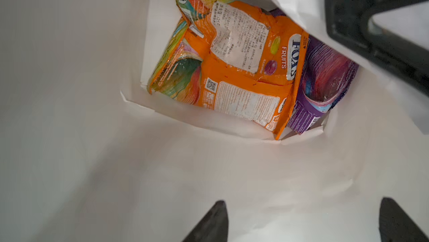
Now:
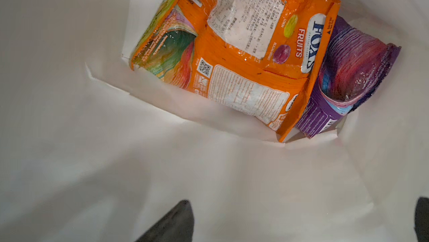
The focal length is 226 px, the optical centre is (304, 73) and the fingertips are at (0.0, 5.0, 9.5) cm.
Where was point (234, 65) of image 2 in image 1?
[234, 80]
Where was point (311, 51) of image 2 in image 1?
[293, 62]
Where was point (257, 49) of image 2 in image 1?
[251, 65]
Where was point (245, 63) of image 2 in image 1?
[243, 78]
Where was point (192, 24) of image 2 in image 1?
[197, 52]
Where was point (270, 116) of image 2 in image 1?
[266, 118]
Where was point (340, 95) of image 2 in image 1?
[320, 97]
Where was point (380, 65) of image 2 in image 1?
[348, 70]
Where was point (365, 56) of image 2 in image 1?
[336, 64]
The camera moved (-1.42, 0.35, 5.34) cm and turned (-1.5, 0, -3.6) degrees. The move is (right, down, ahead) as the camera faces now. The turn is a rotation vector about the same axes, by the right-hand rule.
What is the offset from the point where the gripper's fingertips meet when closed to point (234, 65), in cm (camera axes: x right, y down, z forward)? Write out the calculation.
Same point in image 1: (234, 80)
Lens distortion: small
With the camera's turn undone = (234, 80) rotated by (1.5, 0, 3.6) degrees = (234, 70)
Disparity in y = 70 - 65 = 5 px, too small to triangulate
Depth ≈ 19.3 cm
Right of the camera = (x - centre x) × depth / focal length = (234 - 304) × 19.3 / 226 = -6.0 cm
Down from the camera = (y - centre y) × depth / focal length = (65 - 73) × 19.3 / 226 = -0.7 cm
From the fingertips = (right, down, depth) - fingertips = (-6.0, -0.7, 19.3) - (0.0, 5.0, 9.5) = (-6.0, -5.7, 9.8) cm
Between the fingers? no
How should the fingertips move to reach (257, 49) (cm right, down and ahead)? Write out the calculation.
Same point in image 1: (251, 65)
Lens distortion: small
With the camera's turn undone = (251, 65) rotated by (1.5, 0, 3.6) degrees = (252, 56)
Disparity in y = 56 - 49 = 7 px, too small to triangulate
Depth ≈ 19.2 cm
Right of the camera = (x - centre x) × depth / focal length = (257 - 304) × 19.2 / 226 = -4.0 cm
Down from the camera = (y - centre y) × depth / focal length = (49 - 73) × 19.2 / 226 = -2.0 cm
From the fingertips = (right, down, depth) - fingertips = (-4.0, -2.0, 19.2) - (0.0, 5.0, 9.5) = (-4.0, -7.0, 9.7) cm
Between the fingers? no
